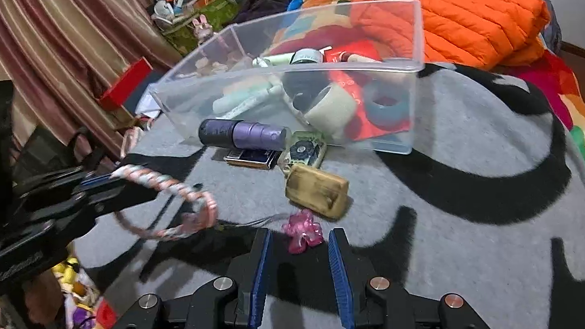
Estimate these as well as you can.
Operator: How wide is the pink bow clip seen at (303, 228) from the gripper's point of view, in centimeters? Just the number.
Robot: 2.0
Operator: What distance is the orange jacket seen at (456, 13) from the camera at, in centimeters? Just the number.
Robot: 31.5
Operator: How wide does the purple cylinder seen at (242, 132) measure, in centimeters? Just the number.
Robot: 2.4
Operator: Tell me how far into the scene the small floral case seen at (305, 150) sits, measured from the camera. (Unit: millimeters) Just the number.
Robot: 183
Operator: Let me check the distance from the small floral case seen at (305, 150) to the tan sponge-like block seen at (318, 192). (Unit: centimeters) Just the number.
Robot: 4.1
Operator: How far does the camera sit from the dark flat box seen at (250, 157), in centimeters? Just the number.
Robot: 20.7
